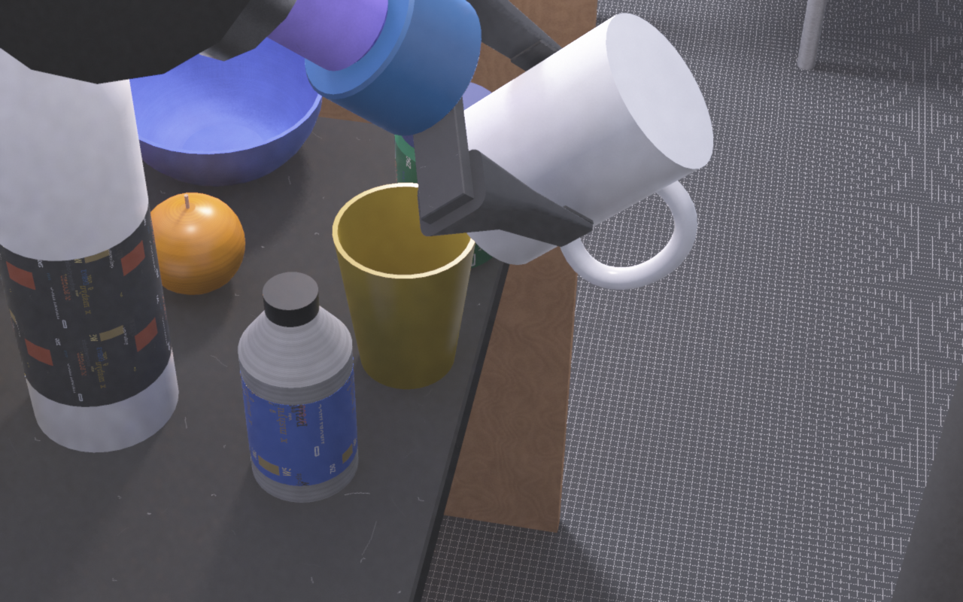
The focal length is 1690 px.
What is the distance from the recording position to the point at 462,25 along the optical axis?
25.17 inches

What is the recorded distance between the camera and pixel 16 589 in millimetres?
941

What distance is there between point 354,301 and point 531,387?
2.654ft

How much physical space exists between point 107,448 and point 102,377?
6.1cm

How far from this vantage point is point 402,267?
1069 millimetres

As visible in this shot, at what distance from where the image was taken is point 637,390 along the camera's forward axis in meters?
2.129

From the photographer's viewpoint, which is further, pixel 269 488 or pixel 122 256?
pixel 269 488

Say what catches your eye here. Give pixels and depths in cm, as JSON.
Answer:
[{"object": "bottle", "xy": [299, 393], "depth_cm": 92.5}, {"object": "cup", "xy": [402, 307], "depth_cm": 99.3}]

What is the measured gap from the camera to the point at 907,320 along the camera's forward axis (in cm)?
222.7

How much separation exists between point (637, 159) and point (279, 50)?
59.8cm

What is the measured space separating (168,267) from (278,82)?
0.219 m

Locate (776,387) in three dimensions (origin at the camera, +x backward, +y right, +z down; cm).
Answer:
(-213.5, 37.2, 11.0)

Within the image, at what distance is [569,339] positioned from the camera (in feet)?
5.721

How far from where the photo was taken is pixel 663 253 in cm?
73.7

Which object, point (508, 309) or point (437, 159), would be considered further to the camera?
point (508, 309)

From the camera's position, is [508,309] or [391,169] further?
[508,309]

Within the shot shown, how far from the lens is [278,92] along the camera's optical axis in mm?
1239

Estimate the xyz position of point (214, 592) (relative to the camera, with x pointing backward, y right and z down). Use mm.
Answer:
(-941, -148, 162)
